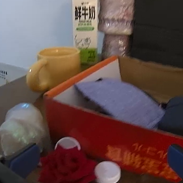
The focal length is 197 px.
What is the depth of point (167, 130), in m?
0.202
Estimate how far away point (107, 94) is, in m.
0.281
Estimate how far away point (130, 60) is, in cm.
40.5
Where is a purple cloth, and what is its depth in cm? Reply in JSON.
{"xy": [122, 102], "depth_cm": 27.3}
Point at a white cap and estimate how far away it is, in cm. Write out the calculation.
Pixel: (107, 172)
Opposite edges: (94, 173), (121, 173)
Size in pixels = 121 - 94 = 27 px
Physical size ≈ 3.0 cm
Depth = focal length * physical size / size in pixels = 197 * 3.0 / 27 = 21.9 cm
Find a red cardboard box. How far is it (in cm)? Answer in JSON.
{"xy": [130, 146], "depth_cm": 20.0}
